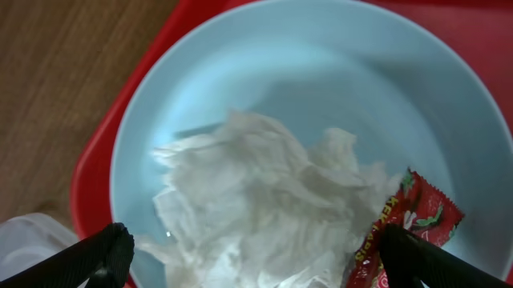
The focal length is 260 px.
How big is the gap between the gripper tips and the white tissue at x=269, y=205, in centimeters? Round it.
roughly 3 centimeters

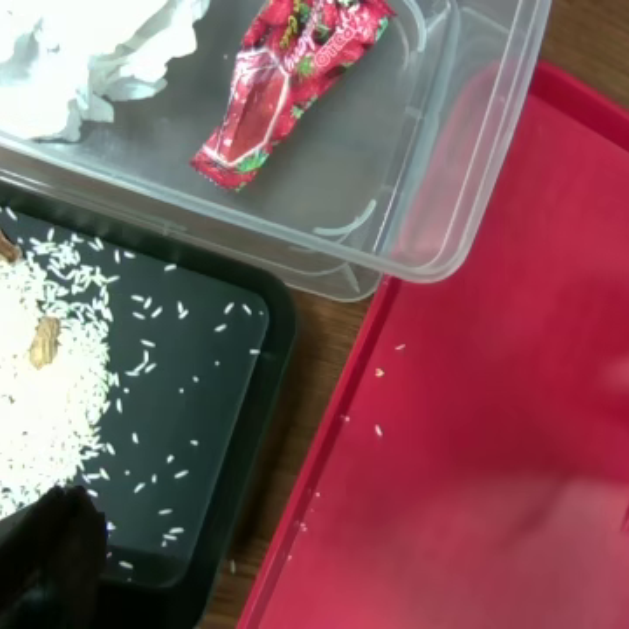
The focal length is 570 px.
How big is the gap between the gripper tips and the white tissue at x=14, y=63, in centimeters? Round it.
roughly 27 centimeters

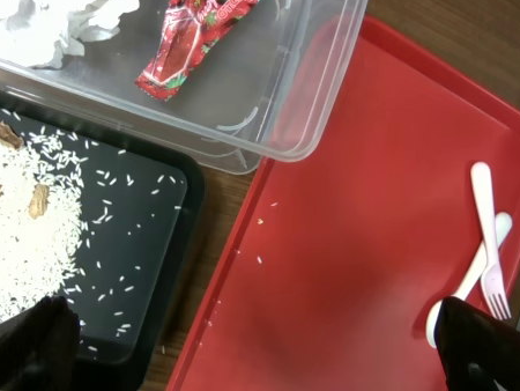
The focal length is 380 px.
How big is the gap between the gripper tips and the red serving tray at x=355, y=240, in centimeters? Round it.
roughly 27 centimeters

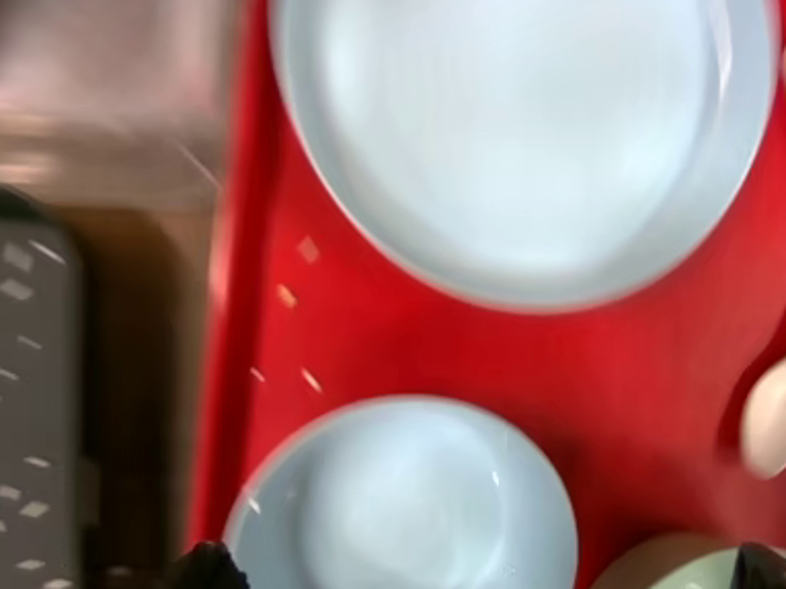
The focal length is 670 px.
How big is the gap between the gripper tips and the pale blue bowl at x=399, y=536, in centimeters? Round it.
roughly 18 centimeters

